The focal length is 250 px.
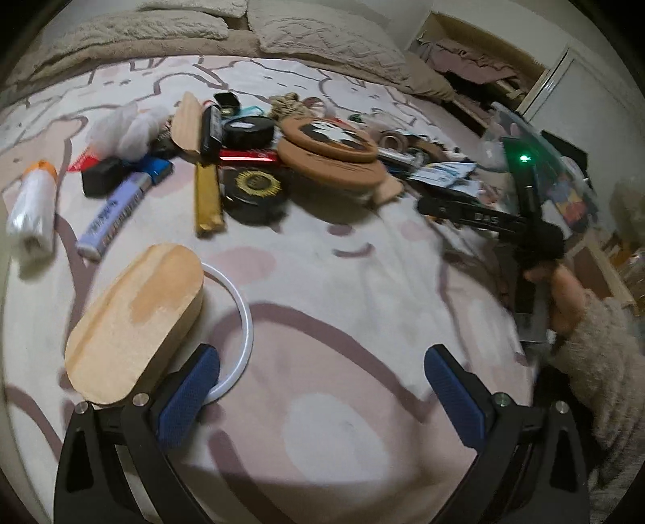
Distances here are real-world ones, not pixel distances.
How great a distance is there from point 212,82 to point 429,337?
1.542 ft

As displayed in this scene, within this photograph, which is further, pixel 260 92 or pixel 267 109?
pixel 260 92

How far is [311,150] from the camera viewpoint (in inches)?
6.97

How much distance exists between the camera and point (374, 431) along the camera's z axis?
0.109 meters

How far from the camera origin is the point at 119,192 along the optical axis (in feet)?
0.410

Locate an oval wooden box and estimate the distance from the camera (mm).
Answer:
(133, 319), 78 mm

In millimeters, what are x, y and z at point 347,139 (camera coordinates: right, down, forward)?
(25, -126, 202)

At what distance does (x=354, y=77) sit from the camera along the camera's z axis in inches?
26.75

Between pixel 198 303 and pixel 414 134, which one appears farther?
pixel 414 134

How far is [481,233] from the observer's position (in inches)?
11.57

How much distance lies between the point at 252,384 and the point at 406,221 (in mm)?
200

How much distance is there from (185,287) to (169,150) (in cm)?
15.4

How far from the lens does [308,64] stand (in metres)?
0.575

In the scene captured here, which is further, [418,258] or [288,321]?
[418,258]

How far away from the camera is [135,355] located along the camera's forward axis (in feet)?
0.231

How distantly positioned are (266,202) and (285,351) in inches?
3.71

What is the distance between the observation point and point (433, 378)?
9.5 cm

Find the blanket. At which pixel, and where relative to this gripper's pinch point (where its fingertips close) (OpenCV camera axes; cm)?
(343, 290), offset (1.5, -2.6, 2.3)

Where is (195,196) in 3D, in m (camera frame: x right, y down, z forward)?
(-0.087, -0.056, 0.152)
